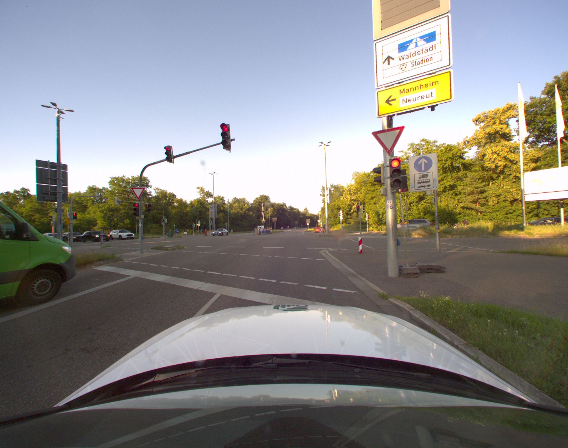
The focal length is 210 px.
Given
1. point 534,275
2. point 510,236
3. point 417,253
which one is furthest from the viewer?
point 510,236

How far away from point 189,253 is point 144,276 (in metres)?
5.97

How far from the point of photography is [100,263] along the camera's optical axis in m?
9.38

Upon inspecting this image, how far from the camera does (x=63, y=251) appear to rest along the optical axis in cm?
493

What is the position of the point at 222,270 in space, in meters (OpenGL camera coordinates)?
(-2.11, -1.56, -7.36)

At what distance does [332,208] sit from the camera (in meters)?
61.9

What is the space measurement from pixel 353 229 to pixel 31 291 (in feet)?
155

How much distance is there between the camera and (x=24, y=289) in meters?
4.19

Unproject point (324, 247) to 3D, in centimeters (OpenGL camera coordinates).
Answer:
(245, -142, -1291)

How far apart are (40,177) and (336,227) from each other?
172 feet

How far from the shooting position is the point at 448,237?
1594 cm

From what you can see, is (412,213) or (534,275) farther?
(412,213)

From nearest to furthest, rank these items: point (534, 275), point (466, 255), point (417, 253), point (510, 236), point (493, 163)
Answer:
point (534, 275)
point (466, 255)
point (417, 253)
point (510, 236)
point (493, 163)

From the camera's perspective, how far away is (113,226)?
240 feet

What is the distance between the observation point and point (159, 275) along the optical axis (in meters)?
6.82

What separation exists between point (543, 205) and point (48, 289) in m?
46.7

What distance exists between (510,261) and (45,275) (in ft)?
41.3

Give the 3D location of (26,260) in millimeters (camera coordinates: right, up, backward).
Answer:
(-4999, -693, -4255)

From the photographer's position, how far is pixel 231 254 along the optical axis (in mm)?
11480

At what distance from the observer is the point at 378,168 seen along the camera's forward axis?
6.19m

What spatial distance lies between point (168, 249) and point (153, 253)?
1124mm

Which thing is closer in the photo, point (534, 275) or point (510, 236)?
point (534, 275)

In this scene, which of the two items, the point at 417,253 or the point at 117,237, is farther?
the point at 117,237
